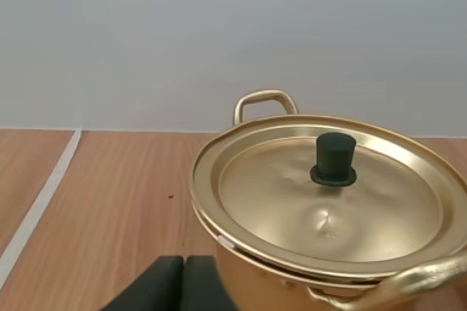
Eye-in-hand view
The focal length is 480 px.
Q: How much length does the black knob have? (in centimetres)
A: roughly 3.2 cm
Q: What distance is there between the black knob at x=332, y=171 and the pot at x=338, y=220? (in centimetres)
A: roughly 3.3 cm
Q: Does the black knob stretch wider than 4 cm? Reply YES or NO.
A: NO
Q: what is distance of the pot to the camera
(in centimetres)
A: roughly 25.7 cm
